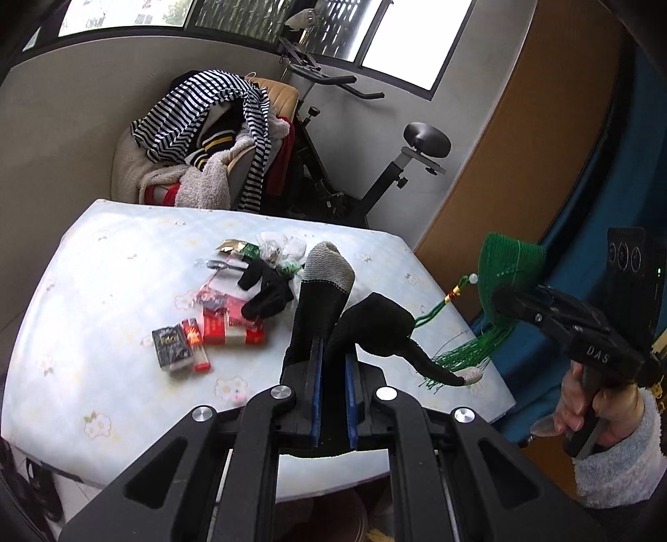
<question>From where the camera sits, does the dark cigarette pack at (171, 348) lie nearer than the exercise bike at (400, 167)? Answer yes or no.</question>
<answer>Yes.</answer>
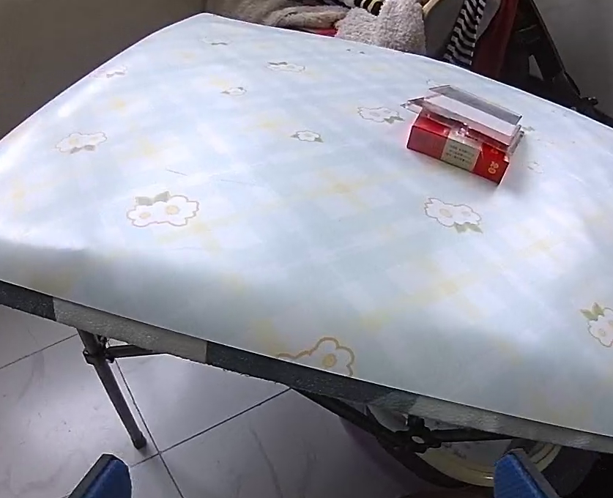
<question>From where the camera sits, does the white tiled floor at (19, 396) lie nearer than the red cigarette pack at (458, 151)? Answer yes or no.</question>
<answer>No.</answer>
